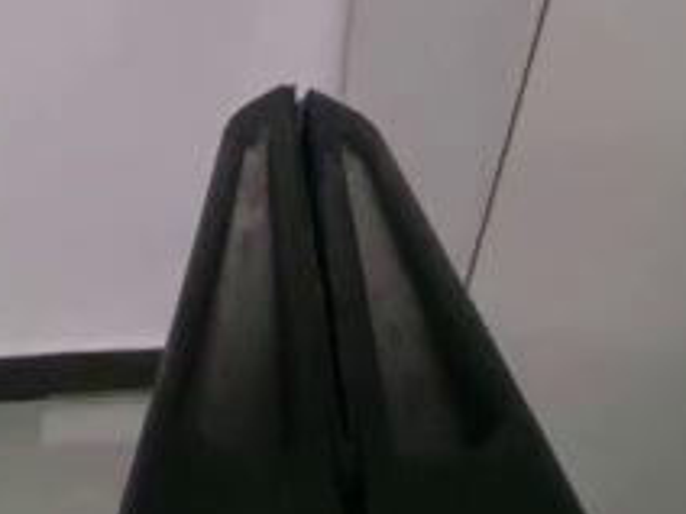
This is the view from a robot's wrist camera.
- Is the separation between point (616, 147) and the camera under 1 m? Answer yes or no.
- Yes.
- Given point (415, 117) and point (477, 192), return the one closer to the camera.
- Point (477, 192).
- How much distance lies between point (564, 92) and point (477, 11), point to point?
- 0.052 m.
